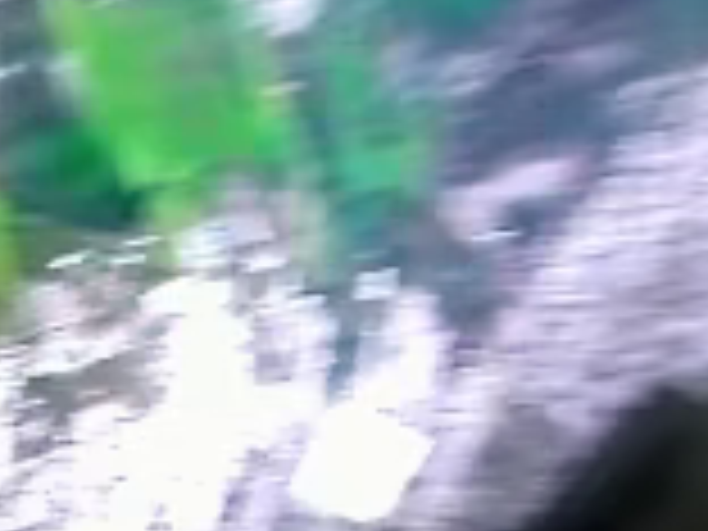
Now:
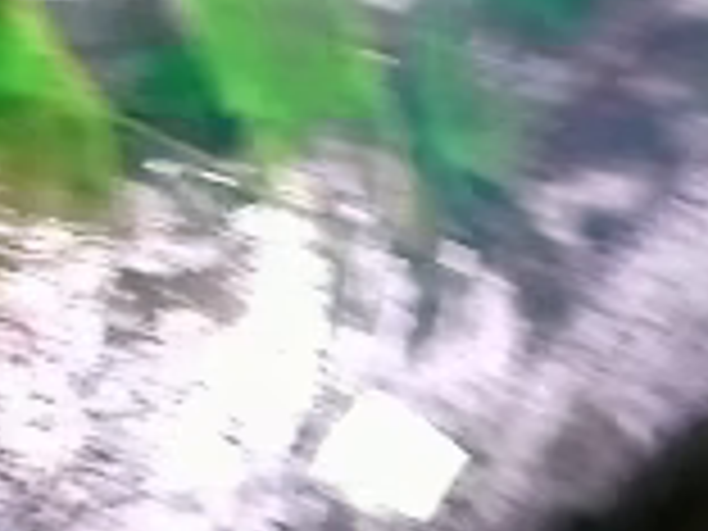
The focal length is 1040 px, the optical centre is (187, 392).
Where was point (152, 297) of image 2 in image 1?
[63, 398]
